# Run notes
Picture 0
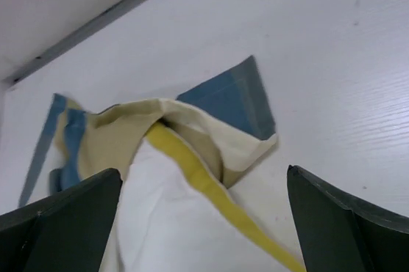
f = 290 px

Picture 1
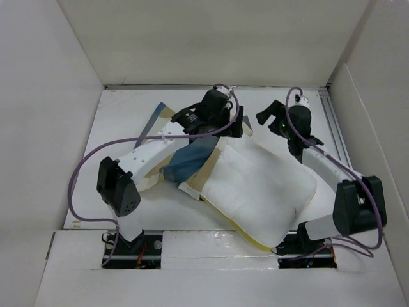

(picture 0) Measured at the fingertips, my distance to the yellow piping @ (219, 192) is 15.6 centimetres.
